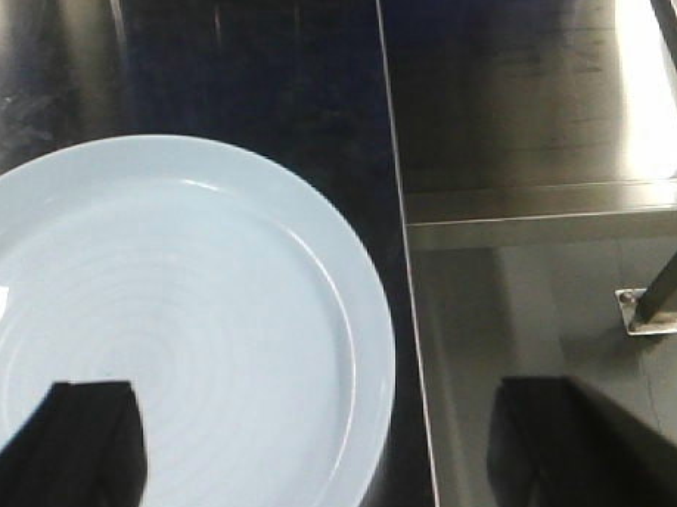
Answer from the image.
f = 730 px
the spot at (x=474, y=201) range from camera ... 29.4 inches
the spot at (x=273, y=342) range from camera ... 9.9 inches
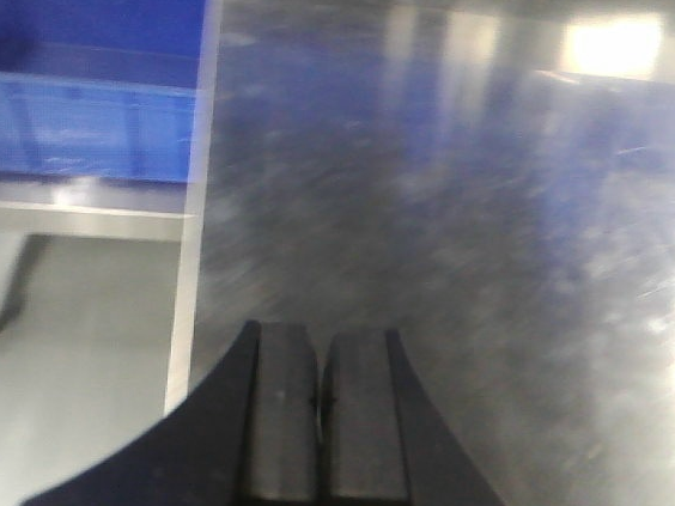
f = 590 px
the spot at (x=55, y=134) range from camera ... 29.4 inches
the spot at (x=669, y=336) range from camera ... 11.3 inches
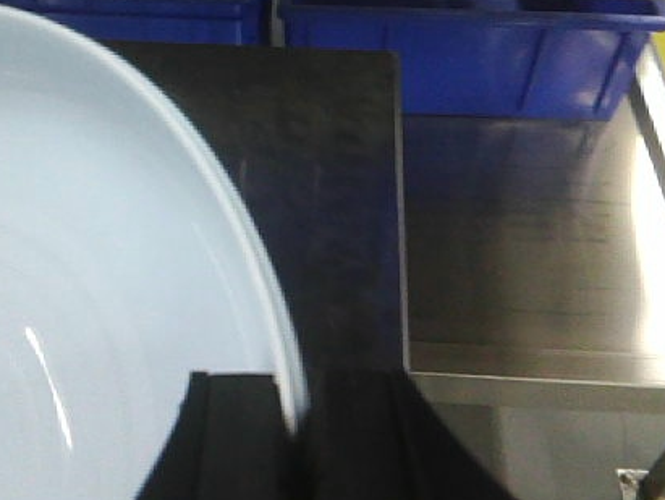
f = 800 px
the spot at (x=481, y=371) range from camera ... 32.1 inches
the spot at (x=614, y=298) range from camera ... 35.6 inches
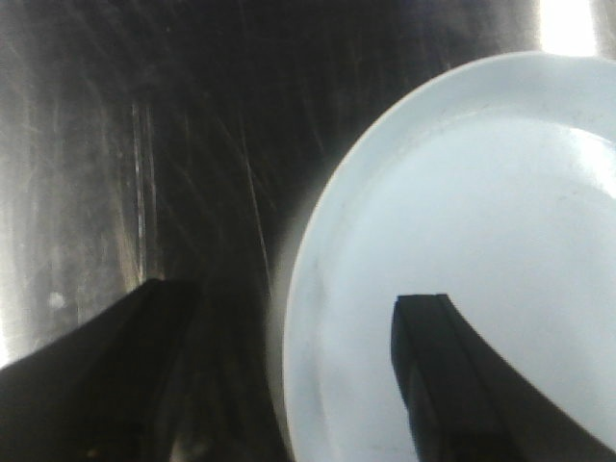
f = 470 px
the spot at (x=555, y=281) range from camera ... 6.3 inches
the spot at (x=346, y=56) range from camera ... 6.5 inches
